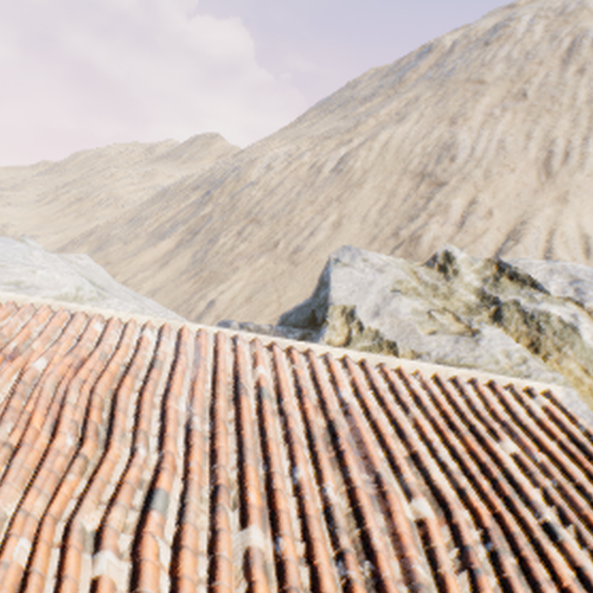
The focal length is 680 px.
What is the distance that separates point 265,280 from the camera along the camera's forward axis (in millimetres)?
42924

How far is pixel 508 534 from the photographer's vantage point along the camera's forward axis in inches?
199

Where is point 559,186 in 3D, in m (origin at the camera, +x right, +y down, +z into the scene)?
(15.02, -6.81, 43.73)

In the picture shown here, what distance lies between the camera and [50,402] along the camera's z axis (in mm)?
5149

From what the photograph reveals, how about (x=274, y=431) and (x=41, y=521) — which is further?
(x=274, y=431)

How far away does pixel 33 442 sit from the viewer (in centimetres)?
456

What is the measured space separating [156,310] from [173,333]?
17.7m

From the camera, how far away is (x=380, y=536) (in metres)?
4.67

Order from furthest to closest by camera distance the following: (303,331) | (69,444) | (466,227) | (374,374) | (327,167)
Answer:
(327,167) > (466,227) > (303,331) > (374,374) > (69,444)

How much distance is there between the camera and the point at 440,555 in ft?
15.2

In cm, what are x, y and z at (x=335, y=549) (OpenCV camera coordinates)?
(18, 148, 446)

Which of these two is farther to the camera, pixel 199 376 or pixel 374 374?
pixel 374 374

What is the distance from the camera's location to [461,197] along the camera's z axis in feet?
147

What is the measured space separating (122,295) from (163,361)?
17956mm

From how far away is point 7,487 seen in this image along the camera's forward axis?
4.04 meters

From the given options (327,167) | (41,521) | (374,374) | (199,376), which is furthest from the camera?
(327,167)

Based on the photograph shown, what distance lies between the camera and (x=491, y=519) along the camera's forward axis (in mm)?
5225

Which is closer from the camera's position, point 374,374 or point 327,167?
point 374,374

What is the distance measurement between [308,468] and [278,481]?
0.40 m

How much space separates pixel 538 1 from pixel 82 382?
82.3 meters

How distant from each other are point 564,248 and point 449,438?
1316 inches

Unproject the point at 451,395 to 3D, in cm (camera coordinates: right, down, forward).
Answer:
(137, 88, 704)

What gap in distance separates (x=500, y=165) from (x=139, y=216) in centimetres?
3549
